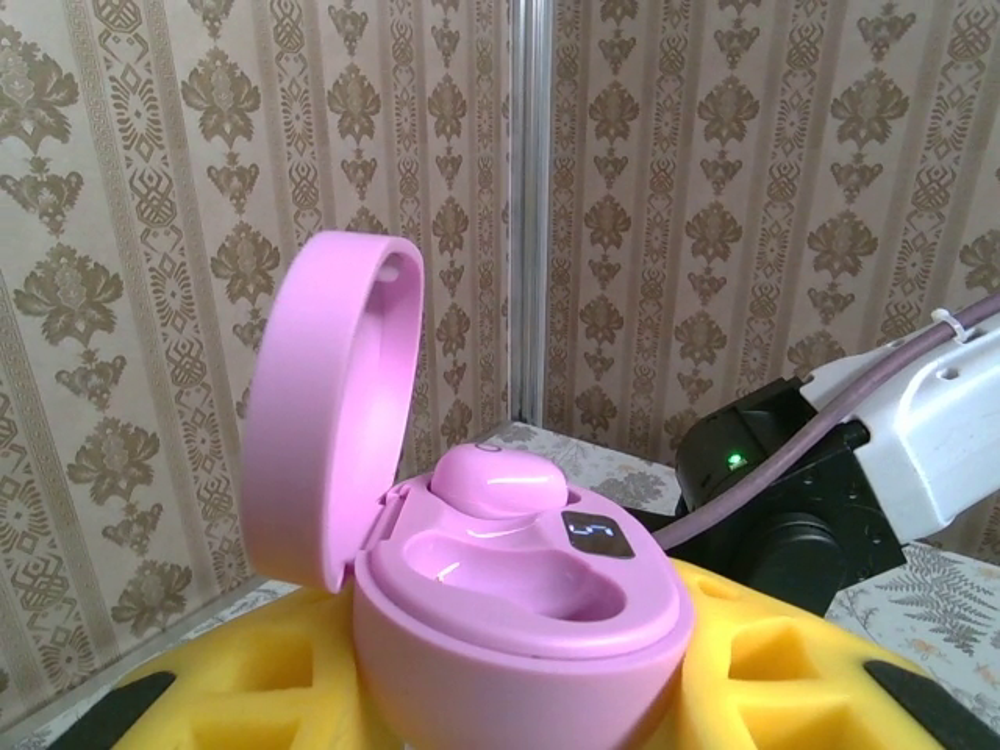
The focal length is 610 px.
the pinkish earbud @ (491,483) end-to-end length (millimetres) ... 20
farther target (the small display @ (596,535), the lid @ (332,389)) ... small display
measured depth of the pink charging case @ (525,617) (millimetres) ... 58
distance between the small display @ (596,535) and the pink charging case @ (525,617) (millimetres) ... 26
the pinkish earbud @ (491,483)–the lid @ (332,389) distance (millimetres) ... 40
